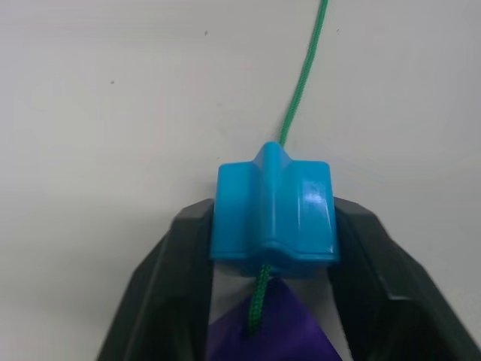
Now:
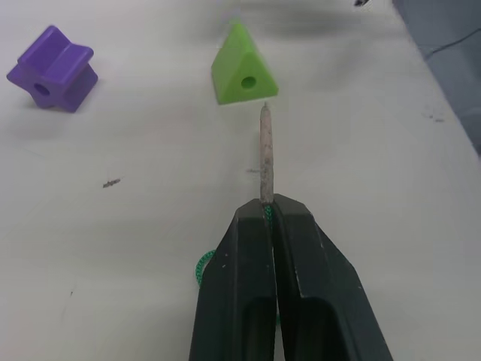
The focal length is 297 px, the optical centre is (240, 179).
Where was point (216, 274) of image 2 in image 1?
on the gripper
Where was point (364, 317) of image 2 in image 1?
on the gripper
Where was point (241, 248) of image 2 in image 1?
on the gripper
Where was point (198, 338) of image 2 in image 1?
on the gripper
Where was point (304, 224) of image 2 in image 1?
on the gripper
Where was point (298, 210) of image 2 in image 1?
on the gripper
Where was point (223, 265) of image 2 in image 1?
on the gripper
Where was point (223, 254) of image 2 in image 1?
on the gripper
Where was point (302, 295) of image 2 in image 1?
on the gripper
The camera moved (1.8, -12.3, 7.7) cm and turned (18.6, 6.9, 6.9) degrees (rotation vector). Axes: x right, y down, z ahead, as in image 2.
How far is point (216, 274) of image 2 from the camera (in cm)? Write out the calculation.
Match in image 1: it moves with the camera, so can't triangulate
Depth by eye: about 6.5 cm
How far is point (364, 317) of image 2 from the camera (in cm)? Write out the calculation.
Match in image 1: it moves with the camera, so can't triangulate
Depth by eye: about 5.7 cm
